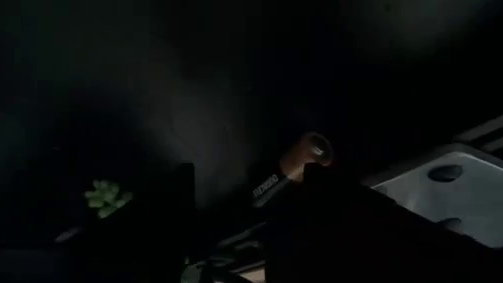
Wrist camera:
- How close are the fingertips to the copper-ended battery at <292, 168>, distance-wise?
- 2.8 centimeters
